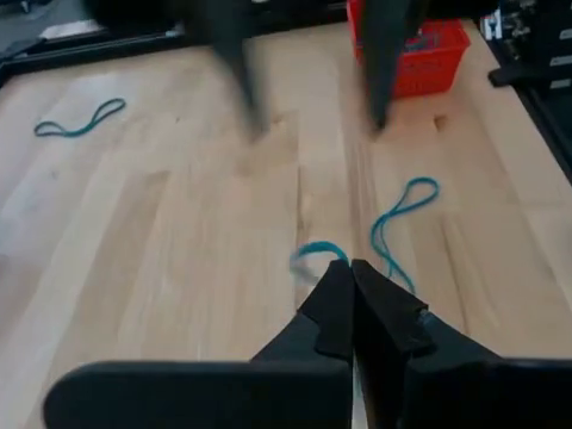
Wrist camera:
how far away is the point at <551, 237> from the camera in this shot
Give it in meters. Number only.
0.277
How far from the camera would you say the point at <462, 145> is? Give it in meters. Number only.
0.356
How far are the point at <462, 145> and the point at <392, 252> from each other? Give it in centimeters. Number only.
14.0
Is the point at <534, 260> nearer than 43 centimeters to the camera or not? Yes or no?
Yes.
